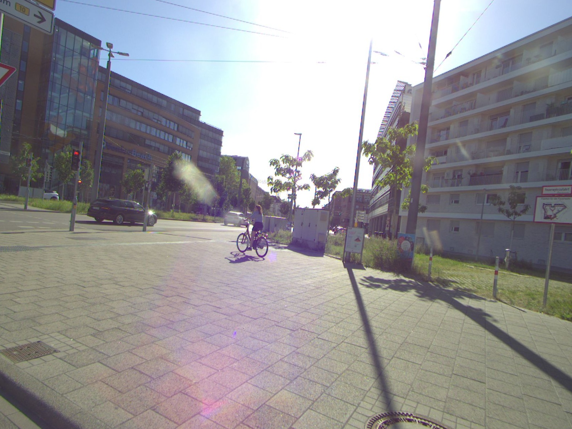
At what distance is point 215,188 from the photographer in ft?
151

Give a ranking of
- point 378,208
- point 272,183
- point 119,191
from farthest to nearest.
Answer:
point 119,191
point 378,208
point 272,183

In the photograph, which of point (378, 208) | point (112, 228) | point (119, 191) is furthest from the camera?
point (119, 191)

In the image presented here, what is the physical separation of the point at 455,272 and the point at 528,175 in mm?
25923

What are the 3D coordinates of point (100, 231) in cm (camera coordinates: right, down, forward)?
(-827, 74, 1545)

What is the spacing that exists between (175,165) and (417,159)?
2846 centimetres

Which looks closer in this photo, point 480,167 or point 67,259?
point 67,259

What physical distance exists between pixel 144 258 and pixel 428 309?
21.9 ft

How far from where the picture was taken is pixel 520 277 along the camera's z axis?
50.6 feet

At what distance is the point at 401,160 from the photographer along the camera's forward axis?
47.2 feet

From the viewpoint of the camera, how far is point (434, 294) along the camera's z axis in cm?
808

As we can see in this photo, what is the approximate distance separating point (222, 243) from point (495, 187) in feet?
106

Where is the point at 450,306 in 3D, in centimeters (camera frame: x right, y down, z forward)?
(317, 172, 690)

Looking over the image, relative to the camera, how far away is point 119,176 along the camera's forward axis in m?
74.9

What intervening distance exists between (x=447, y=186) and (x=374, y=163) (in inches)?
1242

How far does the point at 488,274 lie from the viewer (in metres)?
14.9

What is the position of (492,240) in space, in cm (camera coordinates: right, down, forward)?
(2140, 260, 3740)

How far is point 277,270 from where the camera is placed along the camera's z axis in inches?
361

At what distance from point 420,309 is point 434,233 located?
41.5m

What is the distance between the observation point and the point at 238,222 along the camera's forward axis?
40.4 meters

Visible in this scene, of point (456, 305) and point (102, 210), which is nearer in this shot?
point (456, 305)

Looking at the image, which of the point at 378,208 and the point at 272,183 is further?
the point at 378,208

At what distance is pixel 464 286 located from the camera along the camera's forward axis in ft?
33.3
